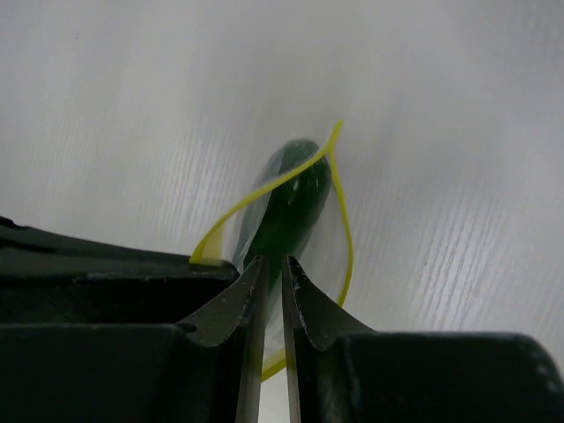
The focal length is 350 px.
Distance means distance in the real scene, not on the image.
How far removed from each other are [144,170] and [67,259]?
0.645ft

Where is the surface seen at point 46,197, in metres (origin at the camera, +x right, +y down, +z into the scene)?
(-0.219, -0.015, 0.318)

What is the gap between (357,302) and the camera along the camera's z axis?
0.25 metres

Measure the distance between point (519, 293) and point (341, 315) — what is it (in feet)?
0.66

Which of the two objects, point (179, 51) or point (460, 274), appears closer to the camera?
point (460, 274)

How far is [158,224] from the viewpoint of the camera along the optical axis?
0.947 ft

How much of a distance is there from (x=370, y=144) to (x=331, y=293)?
11.1 cm

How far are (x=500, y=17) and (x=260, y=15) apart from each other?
16.2cm

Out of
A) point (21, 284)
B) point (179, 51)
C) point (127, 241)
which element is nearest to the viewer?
point (21, 284)

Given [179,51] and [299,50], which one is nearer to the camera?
[299,50]

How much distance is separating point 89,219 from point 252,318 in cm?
27.4

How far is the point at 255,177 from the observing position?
265 millimetres

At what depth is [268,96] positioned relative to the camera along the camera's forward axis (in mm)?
259

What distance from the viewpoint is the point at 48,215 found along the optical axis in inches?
12.51

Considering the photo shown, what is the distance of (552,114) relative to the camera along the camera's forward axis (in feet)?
0.70

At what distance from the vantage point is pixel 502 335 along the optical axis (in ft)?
0.11

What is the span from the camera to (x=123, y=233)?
29.8cm

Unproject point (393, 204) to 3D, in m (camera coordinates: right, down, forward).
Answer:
(0.078, -0.007, 0.240)

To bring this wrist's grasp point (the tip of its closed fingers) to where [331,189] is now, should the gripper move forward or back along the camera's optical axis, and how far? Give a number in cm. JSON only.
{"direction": "forward", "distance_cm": 10.0}

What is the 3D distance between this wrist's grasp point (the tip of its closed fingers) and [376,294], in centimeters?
12.7

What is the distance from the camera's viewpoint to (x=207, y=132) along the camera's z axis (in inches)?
10.74

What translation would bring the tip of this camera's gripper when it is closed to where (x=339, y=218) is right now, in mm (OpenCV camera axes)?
(45, -18, 101)

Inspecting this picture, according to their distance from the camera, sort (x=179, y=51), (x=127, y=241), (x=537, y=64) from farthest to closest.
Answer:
(x=127, y=241) → (x=179, y=51) → (x=537, y=64)

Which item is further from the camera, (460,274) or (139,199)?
(139,199)

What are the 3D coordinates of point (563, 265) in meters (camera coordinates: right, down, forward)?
(0.178, 0.032, 0.216)

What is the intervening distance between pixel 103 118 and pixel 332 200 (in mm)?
210

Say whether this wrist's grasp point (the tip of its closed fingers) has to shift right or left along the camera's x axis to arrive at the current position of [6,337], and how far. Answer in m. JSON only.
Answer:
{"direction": "left", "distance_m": 0.023}
